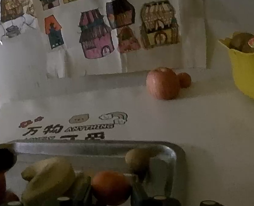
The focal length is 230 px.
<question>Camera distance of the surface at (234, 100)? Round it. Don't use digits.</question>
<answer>thirty-eight centimetres</answer>
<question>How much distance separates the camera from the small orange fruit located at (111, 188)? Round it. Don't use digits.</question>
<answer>twelve centimetres</answer>
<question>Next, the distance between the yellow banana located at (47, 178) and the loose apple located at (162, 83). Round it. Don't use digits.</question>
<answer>twenty-nine centimetres</answer>
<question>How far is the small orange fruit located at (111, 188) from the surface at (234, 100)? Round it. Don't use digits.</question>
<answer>thirty-three centimetres</answer>
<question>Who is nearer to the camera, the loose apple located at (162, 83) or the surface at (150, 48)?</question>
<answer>the loose apple located at (162, 83)</answer>
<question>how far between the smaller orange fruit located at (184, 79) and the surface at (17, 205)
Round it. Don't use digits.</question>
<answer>forty-three centimetres</answer>
